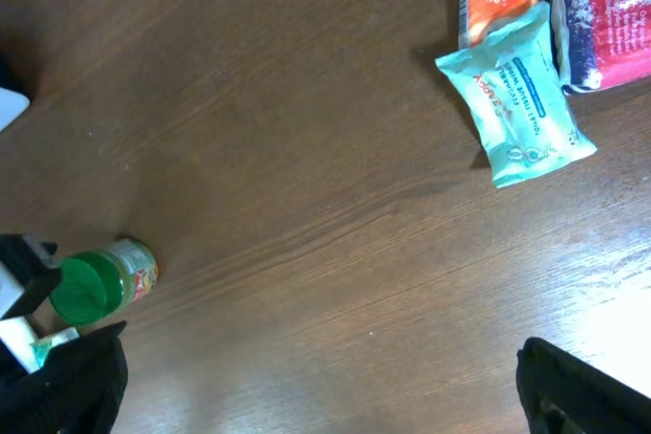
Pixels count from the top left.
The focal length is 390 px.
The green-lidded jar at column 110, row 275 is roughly 5.8 centimetres across.
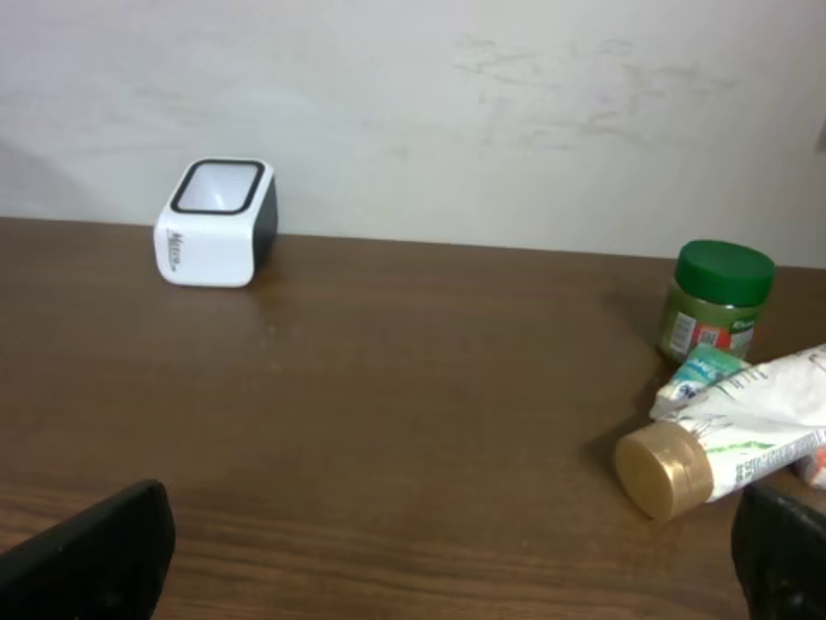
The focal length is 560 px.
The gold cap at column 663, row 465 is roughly 4.9 centimetres across.
